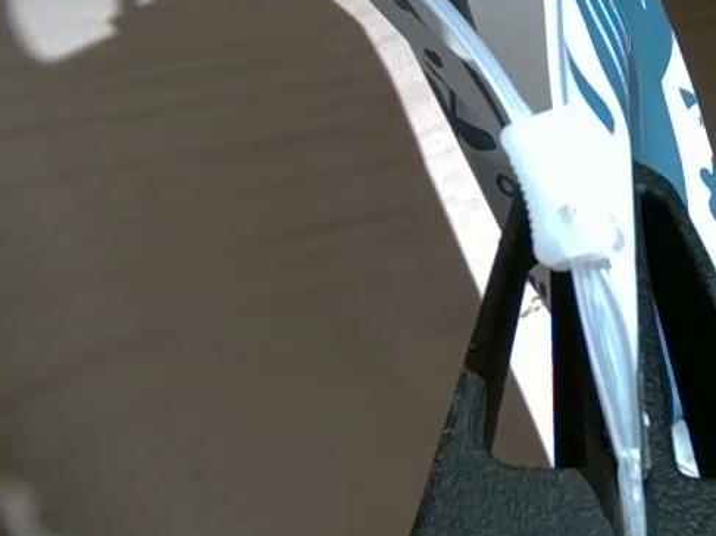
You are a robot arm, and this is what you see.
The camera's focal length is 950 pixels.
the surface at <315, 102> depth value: 11.3 inches.
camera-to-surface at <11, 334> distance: 9.2 inches.
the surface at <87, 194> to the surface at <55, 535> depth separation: 1.5 inches.
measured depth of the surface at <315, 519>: 8.4 inches.
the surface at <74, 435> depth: 8.7 inches.
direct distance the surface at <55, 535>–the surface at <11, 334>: 1.9 inches.
